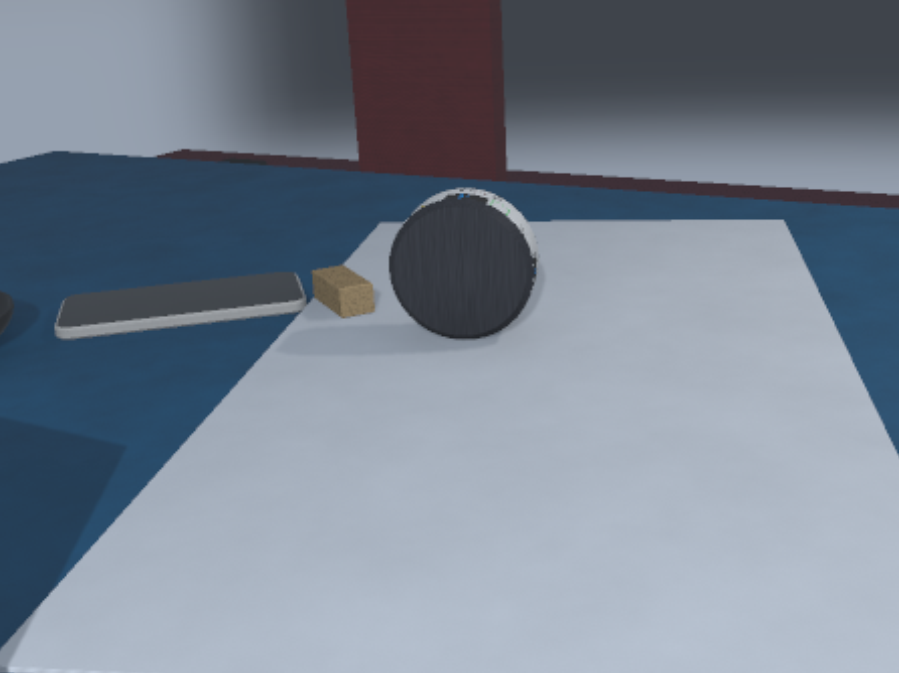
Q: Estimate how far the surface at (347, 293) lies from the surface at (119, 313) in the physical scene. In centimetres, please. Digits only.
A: 15.0
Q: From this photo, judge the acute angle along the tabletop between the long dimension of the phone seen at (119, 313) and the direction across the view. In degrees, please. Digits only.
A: 13
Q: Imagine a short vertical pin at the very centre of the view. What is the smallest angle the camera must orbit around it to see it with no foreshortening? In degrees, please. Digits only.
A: 20
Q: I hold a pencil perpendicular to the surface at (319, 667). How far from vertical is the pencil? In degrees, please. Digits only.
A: 0
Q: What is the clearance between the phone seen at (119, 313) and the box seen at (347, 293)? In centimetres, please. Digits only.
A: 0.6
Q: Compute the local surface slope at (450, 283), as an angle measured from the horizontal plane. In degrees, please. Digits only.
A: 90
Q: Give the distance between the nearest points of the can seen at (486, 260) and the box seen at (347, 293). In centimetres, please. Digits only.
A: 3.6
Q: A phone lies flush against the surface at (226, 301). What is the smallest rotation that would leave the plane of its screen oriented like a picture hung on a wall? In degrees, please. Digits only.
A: 88
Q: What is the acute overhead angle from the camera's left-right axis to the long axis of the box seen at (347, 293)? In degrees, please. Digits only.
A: 64
